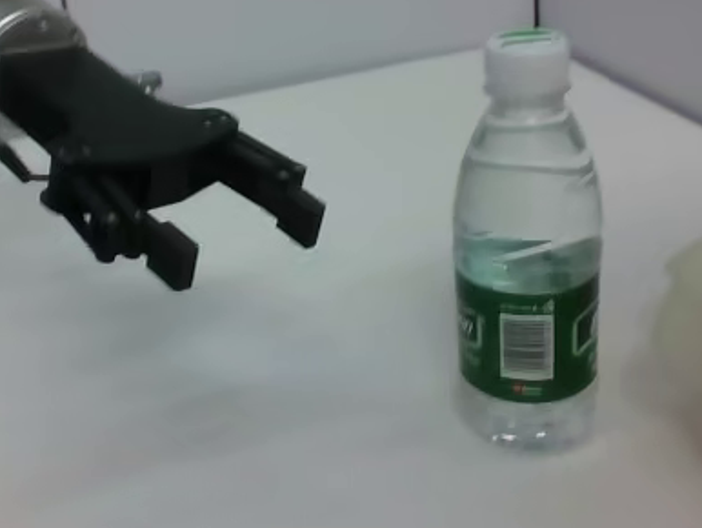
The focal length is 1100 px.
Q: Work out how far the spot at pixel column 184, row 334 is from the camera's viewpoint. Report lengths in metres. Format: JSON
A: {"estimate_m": 0.594}
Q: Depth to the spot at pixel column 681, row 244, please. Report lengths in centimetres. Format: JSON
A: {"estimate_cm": 64.9}
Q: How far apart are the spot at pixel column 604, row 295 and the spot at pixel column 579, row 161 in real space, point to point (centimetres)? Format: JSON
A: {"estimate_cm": 17.6}
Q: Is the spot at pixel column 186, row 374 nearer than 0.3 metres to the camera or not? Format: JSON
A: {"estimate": false}
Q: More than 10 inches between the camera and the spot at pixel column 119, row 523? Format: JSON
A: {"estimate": true}
